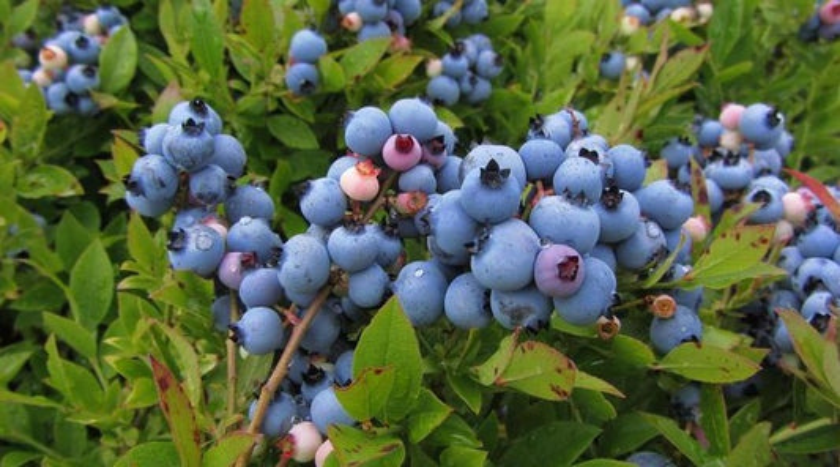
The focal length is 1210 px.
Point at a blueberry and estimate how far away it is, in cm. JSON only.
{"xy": [505, 256], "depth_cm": 16.3}
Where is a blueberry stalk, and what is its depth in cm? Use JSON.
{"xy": [232, 358], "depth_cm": 19.2}
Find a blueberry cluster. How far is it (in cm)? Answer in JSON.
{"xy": [73, 59], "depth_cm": 28.3}
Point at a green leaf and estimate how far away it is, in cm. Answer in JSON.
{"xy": [394, 354], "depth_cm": 17.0}
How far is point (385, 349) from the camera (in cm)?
17.0
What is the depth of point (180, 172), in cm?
20.2
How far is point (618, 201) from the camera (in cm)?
17.7
